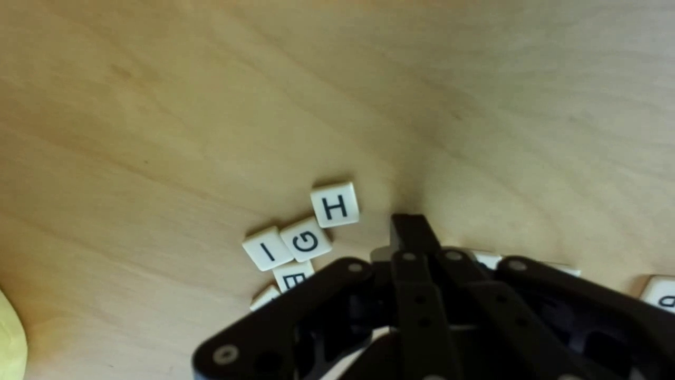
In the real world, how wide is the tile seen at x=334, y=197 (cm)?
=> 1.9 centimeters
What is the depth value of the tile seen at x=334, y=197?
A. 16.5 centimeters B. 8.9 centimeters C. 2.6 centimeters D. 4.8 centimeters
=> A
